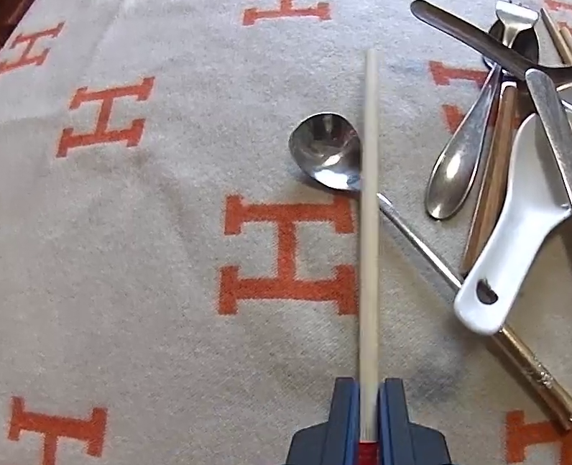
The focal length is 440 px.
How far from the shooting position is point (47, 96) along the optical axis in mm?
211

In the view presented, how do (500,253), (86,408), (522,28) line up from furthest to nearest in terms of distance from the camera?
(522,28) > (86,408) > (500,253)

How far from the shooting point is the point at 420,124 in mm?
168

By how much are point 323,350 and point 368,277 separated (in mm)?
27

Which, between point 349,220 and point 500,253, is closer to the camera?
point 500,253

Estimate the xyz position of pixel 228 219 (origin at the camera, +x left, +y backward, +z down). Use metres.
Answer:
(0.021, -0.159, -0.005)

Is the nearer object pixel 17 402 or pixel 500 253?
pixel 500 253

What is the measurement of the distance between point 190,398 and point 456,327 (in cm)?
8.8

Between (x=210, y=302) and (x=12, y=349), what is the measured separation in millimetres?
88

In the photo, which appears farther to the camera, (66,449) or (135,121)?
(135,121)

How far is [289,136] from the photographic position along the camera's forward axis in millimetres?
173

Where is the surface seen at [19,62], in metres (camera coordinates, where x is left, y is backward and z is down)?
(0.180, -0.237, -0.113)

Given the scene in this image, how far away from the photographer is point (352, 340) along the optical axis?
13.3 centimetres

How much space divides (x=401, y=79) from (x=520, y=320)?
11.4 cm

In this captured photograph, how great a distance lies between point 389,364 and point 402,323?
1.4cm

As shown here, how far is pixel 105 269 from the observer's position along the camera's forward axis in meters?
0.156

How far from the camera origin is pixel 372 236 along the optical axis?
0.144 meters

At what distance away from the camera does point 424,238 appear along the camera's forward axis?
14.4cm

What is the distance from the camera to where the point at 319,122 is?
16.0cm

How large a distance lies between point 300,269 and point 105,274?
0.073 metres

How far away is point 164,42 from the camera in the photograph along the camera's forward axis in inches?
8.45

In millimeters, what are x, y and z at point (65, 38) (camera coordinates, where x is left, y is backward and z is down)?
(145, -238, -123)

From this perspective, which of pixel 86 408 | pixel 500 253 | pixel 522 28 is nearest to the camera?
pixel 500 253
